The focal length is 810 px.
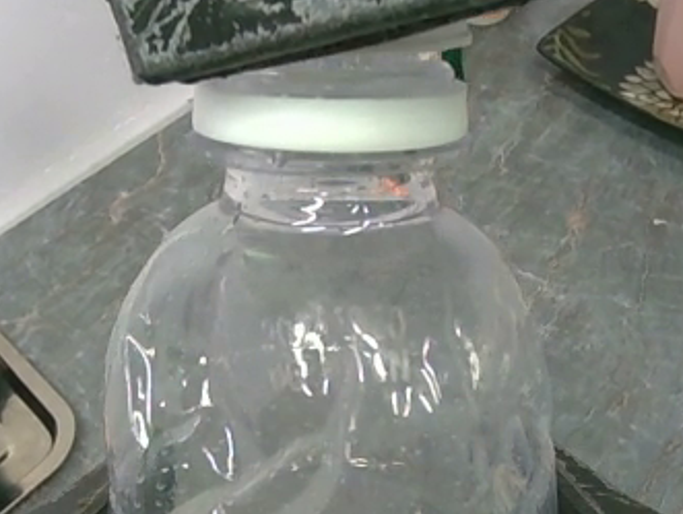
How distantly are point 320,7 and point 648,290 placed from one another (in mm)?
509

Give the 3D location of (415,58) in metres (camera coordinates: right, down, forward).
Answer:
(0.008, -0.021, 0.090)

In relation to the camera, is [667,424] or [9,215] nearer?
[667,424]

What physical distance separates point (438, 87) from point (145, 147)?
2.138ft

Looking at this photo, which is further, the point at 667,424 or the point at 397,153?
the point at 667,424

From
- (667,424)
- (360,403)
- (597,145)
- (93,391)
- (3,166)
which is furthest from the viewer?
(3,166)

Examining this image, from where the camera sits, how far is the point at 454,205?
61.0 centimetres

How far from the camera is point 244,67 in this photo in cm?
7.5

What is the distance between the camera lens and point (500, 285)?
103 mm

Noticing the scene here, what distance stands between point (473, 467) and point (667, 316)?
47.3 cm

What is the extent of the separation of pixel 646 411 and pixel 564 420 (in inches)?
1.95

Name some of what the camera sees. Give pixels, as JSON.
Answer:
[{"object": "clear bottle", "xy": [335, 475]}]

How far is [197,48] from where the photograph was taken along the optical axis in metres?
0.07

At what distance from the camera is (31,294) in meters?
0.62

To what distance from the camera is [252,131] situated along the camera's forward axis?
3.56 inches

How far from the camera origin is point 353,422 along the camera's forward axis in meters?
0.09

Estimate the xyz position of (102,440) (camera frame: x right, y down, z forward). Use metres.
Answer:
(-0.158, 0.121, 0.524)

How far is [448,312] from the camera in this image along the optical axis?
9.2 cm
